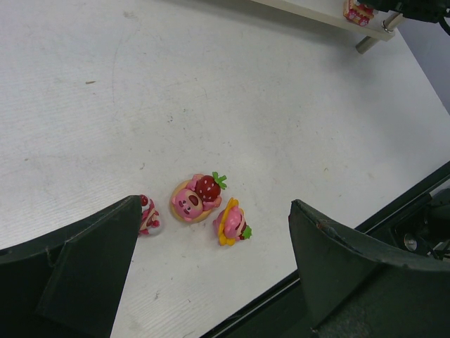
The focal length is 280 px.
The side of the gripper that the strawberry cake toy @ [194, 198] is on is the left.
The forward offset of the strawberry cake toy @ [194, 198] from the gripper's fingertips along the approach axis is 100 mm.
